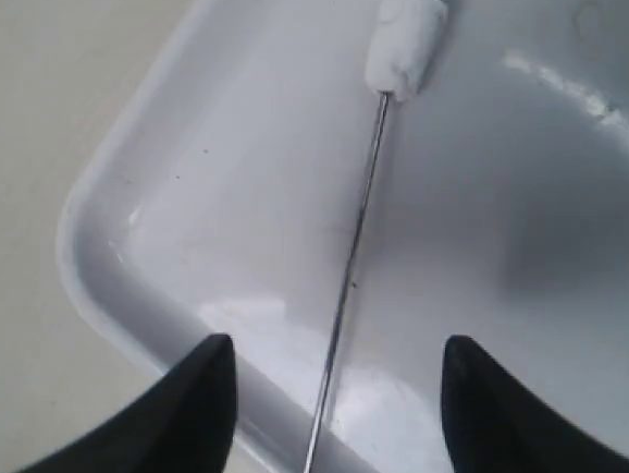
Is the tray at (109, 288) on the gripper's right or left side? left
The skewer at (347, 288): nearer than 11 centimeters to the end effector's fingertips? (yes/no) yes
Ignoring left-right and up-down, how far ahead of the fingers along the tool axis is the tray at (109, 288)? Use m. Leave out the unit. 0.050
